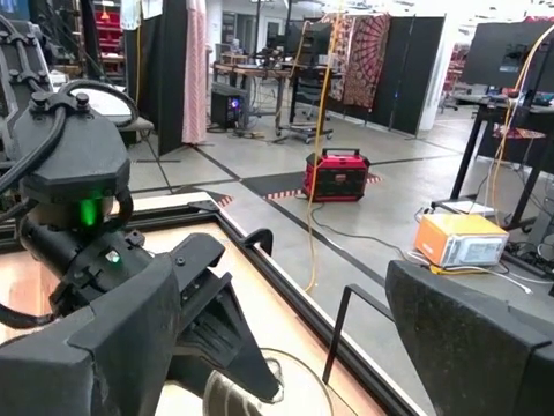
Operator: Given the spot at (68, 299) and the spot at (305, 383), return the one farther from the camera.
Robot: the spot at (305, 383)
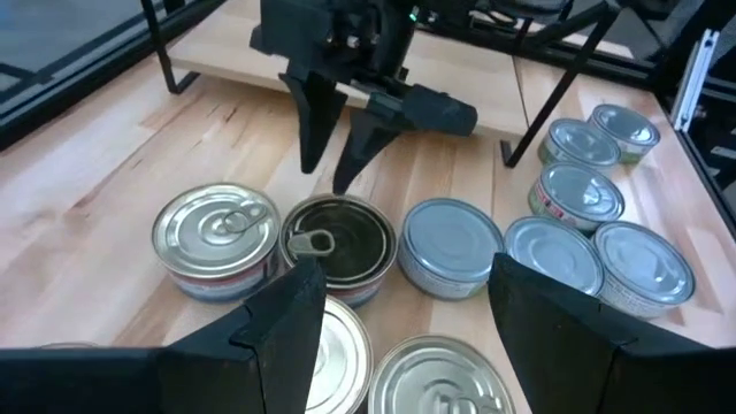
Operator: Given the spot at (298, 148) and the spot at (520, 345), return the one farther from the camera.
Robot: the spot at (298, 148)
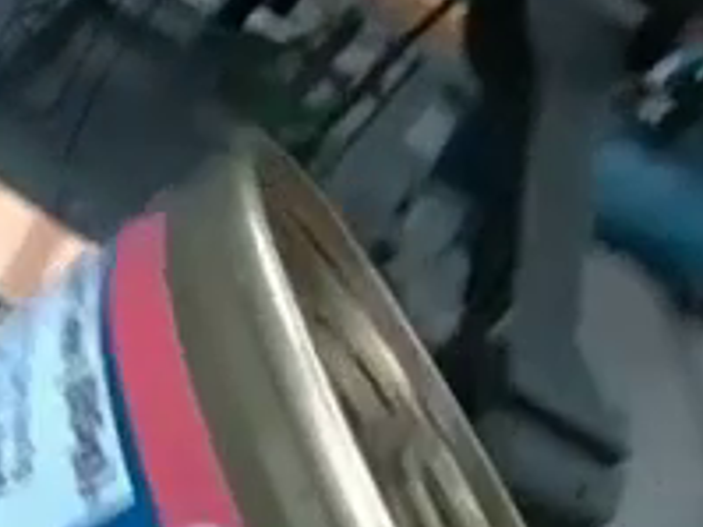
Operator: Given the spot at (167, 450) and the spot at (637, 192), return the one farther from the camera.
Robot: the spot at (637, 192)
